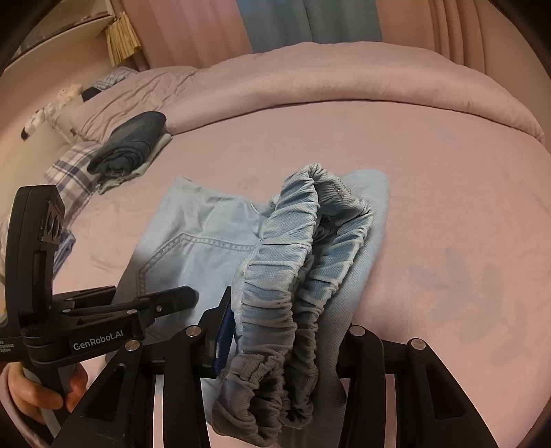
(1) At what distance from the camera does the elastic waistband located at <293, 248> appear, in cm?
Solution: 9cm
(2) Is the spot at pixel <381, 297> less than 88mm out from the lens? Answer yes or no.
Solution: no
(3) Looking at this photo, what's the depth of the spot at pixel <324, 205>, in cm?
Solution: 10cm
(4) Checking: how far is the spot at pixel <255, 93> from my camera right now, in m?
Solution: 0.37m
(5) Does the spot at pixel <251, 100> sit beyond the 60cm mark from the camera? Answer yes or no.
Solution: no
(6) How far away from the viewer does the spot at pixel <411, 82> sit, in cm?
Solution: 25cm
